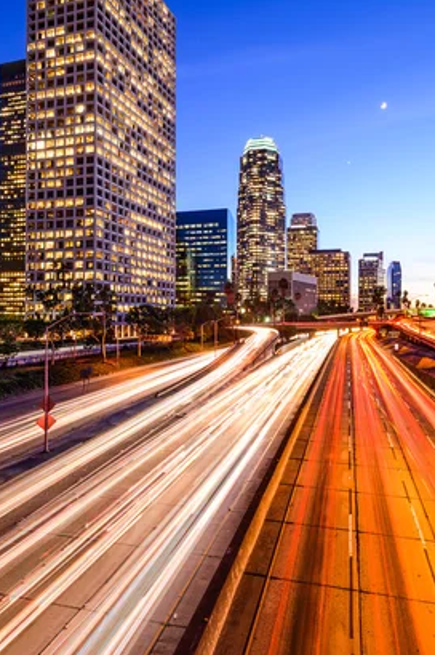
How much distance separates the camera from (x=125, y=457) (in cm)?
2567

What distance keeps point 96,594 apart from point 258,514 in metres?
6.40

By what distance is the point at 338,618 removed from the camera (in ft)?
37.2

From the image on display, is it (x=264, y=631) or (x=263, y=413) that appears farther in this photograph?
(x=263, y=413)

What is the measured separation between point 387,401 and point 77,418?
91.5 ft

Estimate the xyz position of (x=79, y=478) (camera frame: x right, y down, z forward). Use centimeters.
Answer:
(-682, 759, 2248)

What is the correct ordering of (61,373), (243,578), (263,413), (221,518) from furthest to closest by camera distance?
(61,373), (263,413), (221,518), (243,578)

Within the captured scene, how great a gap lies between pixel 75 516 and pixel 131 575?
5334 mm

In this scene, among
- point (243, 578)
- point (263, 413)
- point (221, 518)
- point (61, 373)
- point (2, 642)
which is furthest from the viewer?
point (61, 373)

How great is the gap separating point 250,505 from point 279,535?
172 cm

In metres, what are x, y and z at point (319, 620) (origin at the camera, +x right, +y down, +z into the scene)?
(2.67, 7.74, 11.28)

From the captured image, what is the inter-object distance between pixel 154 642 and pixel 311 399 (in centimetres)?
3365

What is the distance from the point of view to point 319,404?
135ft

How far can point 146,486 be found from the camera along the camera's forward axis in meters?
21.2

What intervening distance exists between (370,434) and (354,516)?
44.3ft

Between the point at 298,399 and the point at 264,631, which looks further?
the point at 298,399

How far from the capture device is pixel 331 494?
19947 millimetres

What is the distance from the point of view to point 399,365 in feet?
223

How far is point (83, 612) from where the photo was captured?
1197 centimetres

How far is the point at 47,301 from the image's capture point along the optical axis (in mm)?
78770

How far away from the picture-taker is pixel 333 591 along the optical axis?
12539mm

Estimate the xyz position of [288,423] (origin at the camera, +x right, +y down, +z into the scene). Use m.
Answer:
(5.38, 7.37, 33.20)

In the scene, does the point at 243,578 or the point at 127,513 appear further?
the point at 127,513
